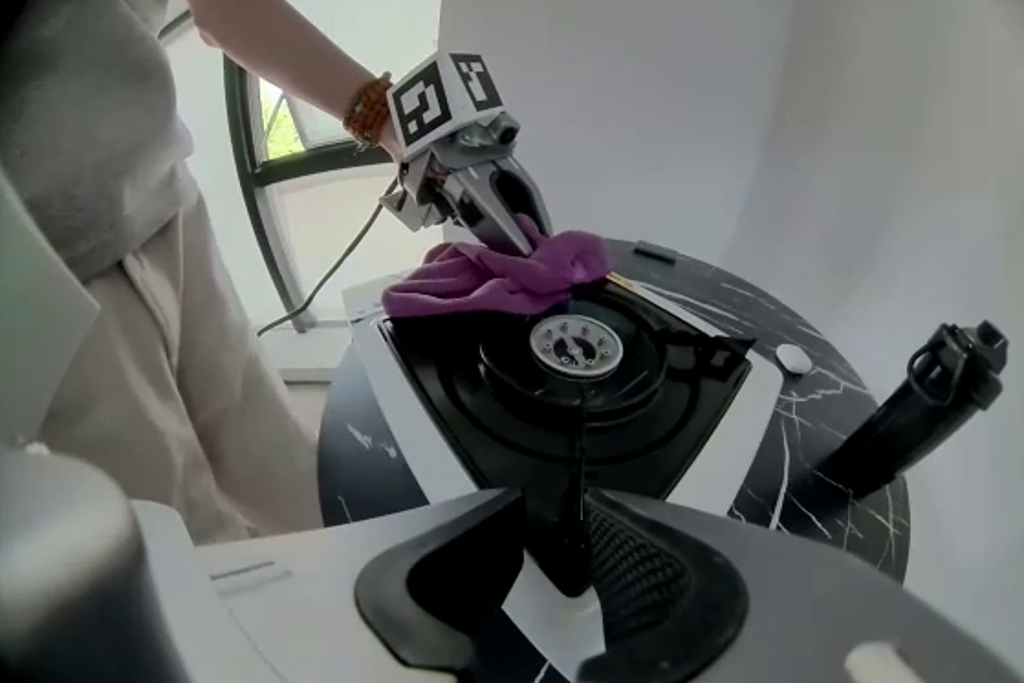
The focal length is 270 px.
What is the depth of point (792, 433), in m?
0.251
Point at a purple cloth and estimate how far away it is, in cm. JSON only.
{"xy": [460, 275], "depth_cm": 21.0}
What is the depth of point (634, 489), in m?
0.126
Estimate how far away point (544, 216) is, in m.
0.260
